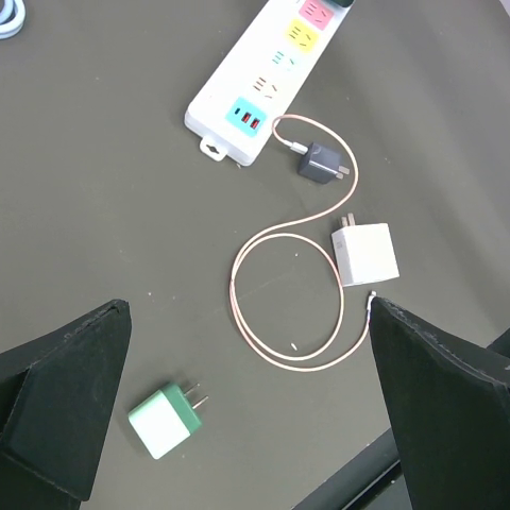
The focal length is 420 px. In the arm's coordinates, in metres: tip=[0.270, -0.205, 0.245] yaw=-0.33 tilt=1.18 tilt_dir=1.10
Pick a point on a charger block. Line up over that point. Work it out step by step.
Charger block: at (262, 73)
Where the gripper would land: (170, 350)
Error right in the image ≈ 0.074 m
Error up in the image ≈ 0.271 m
Image right, in the arm's axes = (cos(yaw), sin(yaw)) = (cos(-0.33), sin(-0.33)) = (0.946, -0.324)
Image up, in the arm's axes = (-sin(yaw), cos(yaw)) = (0.324, 0.946)
Move = error right × image right + error up × image up = 0.074 × (0.946, -0.324) + 0.271 × (0.324, 0.946) = (0.158, 0.232) m
New position = tip + move = (0.270, -0.205) + (0.158, 0.232) = (0.428, 0.027) m
Length of the move = √(0.158² + 0.232²) = 0.281 m
Lined up already (within 0.02 m)? 0.281 ≥ 0.02, so no
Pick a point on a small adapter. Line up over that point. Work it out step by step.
Small adapter: at (363, 249)
Where the gripper would land: (170, 350)
Error right in the image ≈ 0.181 m
Error up in the image ≈ 0.098 m
Image right, in the arm's axes = (cos(yaw), sin(yaw)) = (cos(-0.33), sin(-0.33)) = (0.946, -0.324)
Image up, in the arm's axes = (-sin(yaw), cos(yaw)) = (0.324, 0.946)
Move = error right × image right + error up × image up = 0.181 × (0.946, -0.324) + 0.098 × (0.324, 0.946) = (0.203, 0.034) m
New position = tip + move = (0.270, -0.205) + (0.203, 0.034) = (0.473, -0.171) m
Length of the move = √(0.203² + 0.034²) = 0.206 m
Lined up already (within 0.02 m)? 0.206 ≥ 0.02, so no
